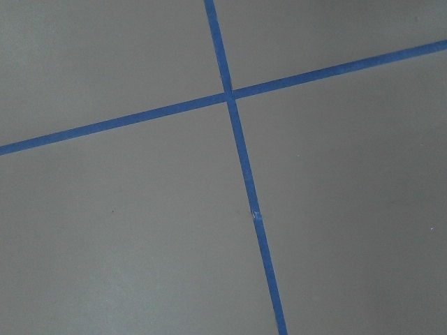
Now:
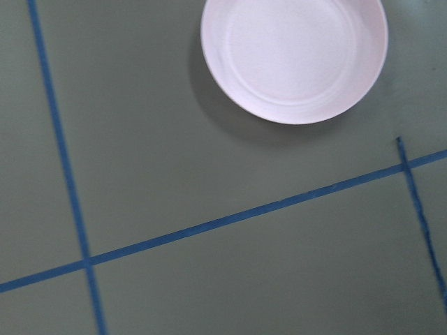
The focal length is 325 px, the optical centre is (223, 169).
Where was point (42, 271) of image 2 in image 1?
[175, 104]
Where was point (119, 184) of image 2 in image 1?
[261, 11]
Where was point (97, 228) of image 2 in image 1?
[234, 61]
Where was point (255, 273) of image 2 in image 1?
[406, 124]
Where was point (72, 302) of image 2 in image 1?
[206, 139]
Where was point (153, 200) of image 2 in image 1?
[298, 33]
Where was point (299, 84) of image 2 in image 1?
out of view
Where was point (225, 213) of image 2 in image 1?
[380, 53]
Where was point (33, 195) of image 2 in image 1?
[166, 20]
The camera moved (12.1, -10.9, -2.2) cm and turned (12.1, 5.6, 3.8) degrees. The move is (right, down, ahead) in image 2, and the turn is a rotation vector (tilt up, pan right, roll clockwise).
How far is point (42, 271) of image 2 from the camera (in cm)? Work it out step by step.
Same point in image 1: (175, 104)
Lens distortion: small
Without the rotation = (175, 104) rotated by (-12.1, -5.6, -3.8) degrees = (141, 177)
Parallax in x = 141 − 42 = 99 px
Pixels from centre = 141 − 223 = -82 px
Depth = (focal length × move right − pixels from centre × move ahead) / parallax = (325 × 12.1 − (-82) × (-2.2)) / 99 = (3932.5 − 180.4) / 99 = 3752.1 / 99 = 37.9 cm
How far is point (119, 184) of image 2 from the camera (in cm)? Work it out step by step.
Same point in image 1: (261, 11)
Lens distortion: small
Without the rotation = (261, 11) rotated by (-12.1, -5.6, -3.8) degrees = (220, 89)
Parallax in x = 220 − 119 = 101 px
Pixels from centre = 220 − 223 = -3 px
Depth = (focal length × move right − pixels from centre × move ahead) / parallax = (325 × 12.1 − (-3) × (-2.2)) / 101 = (3932.5 − 6.6) / 101 = 3925.9 / 101 = 38.9 cm
